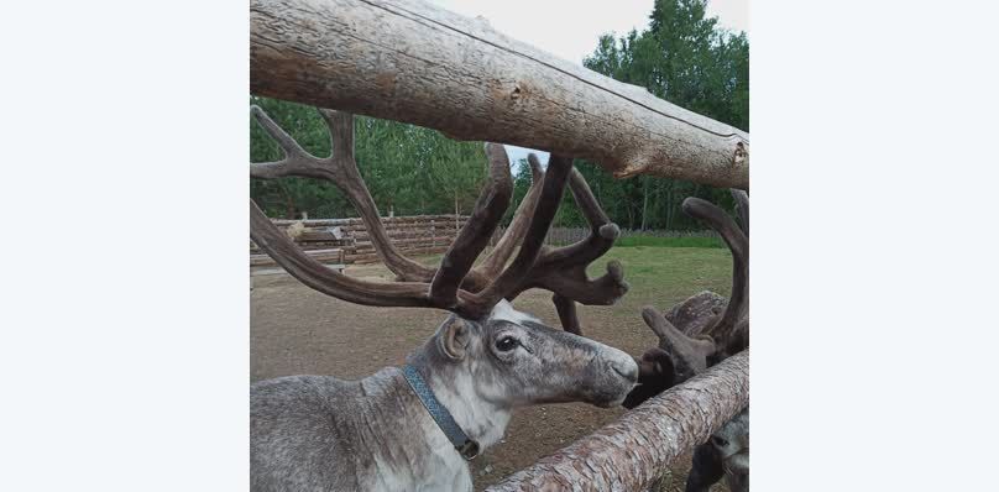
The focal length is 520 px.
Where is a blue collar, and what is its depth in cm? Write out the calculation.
Pixel: (440, 414)
Endpoints: (404, 366), (474, 456)
Apparent span = √((474 - 404)² + (456 - 366)²) = 114 px
Real span ≈ 22.0 cm
Distance from the camera = focal length × real span / apparent span = 520 × 22.0 / 114 = 100.4 cm
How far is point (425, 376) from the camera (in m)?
1.047
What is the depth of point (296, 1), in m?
0.558
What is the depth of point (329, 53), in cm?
56.8
